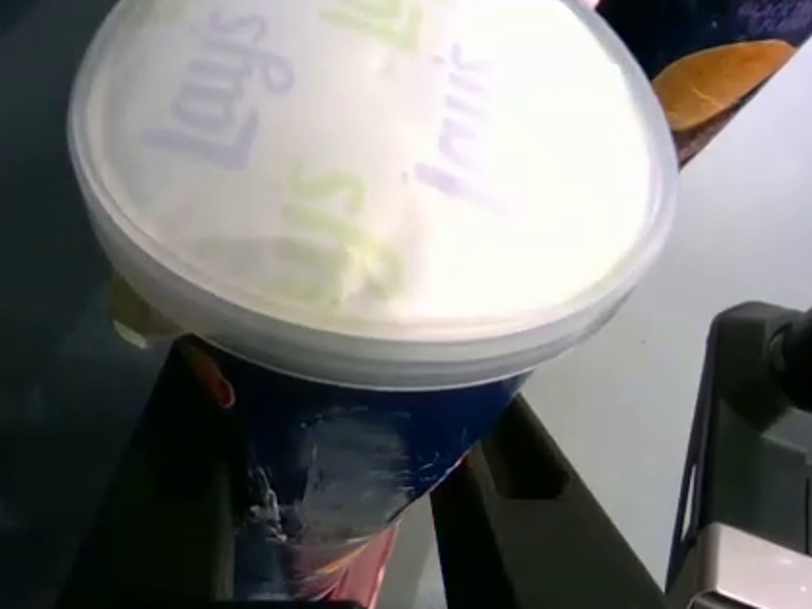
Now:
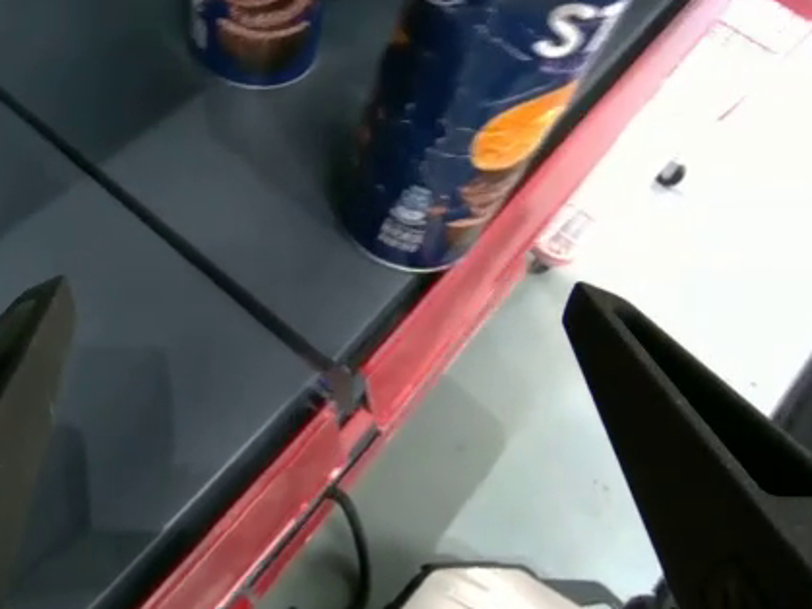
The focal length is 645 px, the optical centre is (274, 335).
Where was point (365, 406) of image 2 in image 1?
out of view
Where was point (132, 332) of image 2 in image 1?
out of view
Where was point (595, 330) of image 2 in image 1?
on the gripper
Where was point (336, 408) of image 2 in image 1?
out of view
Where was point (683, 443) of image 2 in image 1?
on the gripper
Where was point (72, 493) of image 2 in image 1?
out of view
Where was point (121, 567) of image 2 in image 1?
out of view
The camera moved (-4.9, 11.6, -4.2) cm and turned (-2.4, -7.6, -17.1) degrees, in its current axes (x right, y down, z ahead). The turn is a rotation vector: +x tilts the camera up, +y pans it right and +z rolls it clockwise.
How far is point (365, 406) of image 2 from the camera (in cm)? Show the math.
Match in image 1: out of view, so can't triangulate
Depth ~ 26.7 cm
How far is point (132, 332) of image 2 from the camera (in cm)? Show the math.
Match in image 1: out of view, so can't triangulate
Depth ~ 24.8 cm
